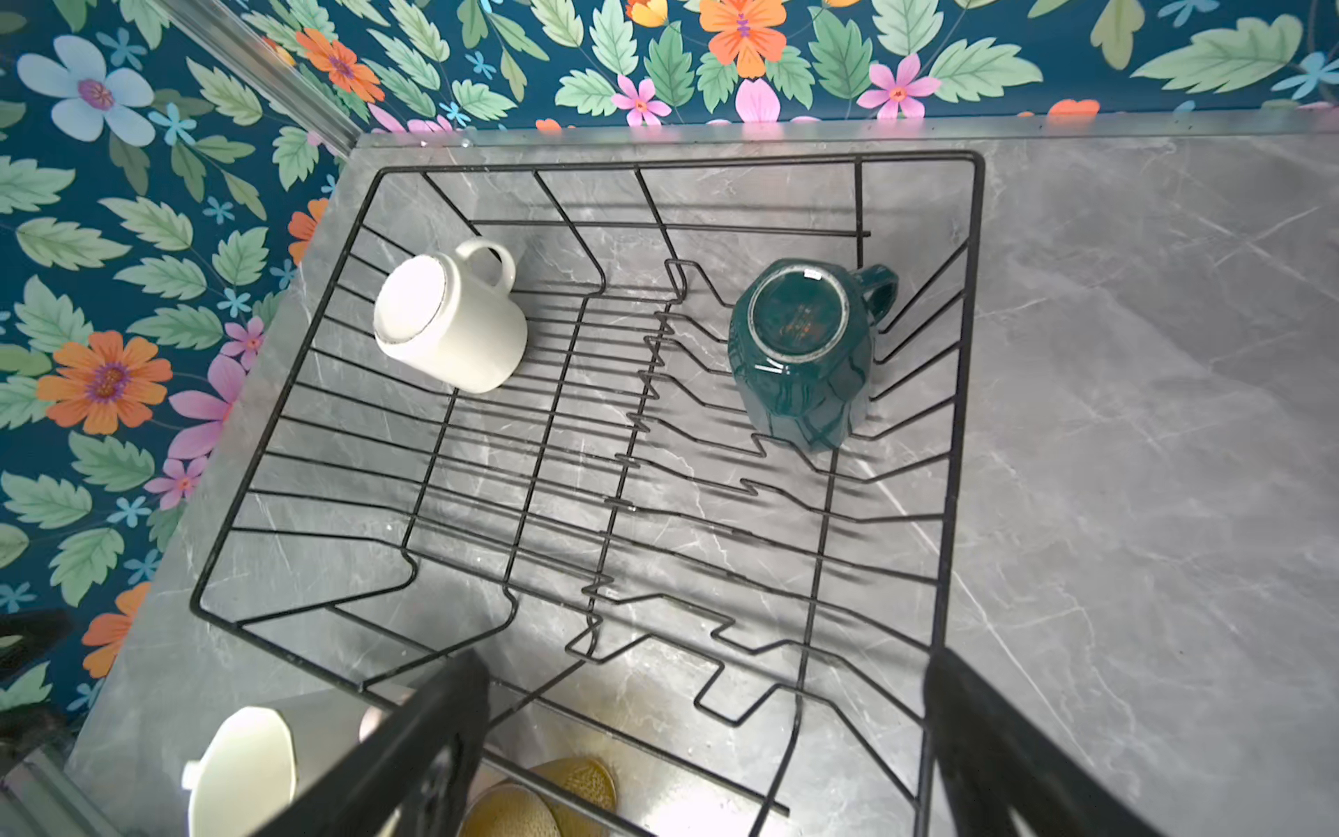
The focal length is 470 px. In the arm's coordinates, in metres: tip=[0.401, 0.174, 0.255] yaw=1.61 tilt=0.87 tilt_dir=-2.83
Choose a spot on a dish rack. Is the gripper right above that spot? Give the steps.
Dish rack: pixel (690, 582)
Spot straight below the gripper: (801, 623)
Error right in the picture ≈ -0.075 m
Error up in the picture ≈ 0.023 m
Picture right, in the arm's axes = (cos(yaw), sin(yaw)) = (cos(1.61), sin(1.61)) = (-0.039, 0.999)
Picture up, in the arm's axes = (-sin(yaw), cos(yaw)) = (-0.999, -0.039)
Move = error right × picture right + error up × picture up = -0.075 × (-0.039, 0.999) + 0.023 × (-0.999, -0.039) = (-0.020, -0.076) m
Goal = tip + move = (0.401, 0.174) + (-0.020, -0.076) = (0.381, 0.098) m
Length of the move = √((-0.020)² + (-0.076)²) = 0.079 m
Lined up (within 0.02 m)? 0.079 ≥ 0.02, so no
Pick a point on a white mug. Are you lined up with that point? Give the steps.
White mug: pixel (448, 323)
Spot straight below the gripper: (801, 623)
Error right in the picture ≈ -0.224 m
Error up in the picture ≈ 0.184 m
Picture right, in the arm's axes = (cos(yaw), sin(yaw)) = (cos(1.61), sin(1.61)) = (-0.039, 0.999)
Picture up, in the arm's axes = (-sin(yaw), cos(yaw)) = (-0.999, -0.039)
Move = error right × picture right + error up × picture up = -0.224 × (-0.039, 0.999) + 0.184 × (-0.999, -0.039) = (-0.175, -0.231) m
Goal = tip + move = (0.401, 0.174) + (-0.175, -0.231) = (0.226, -0.057) m
Length of the move = √((-0.175)² + (-0.231)²) = 0.290 m
Lined up (within 0.02 m)? 0.290 ≥ 0.02, so no
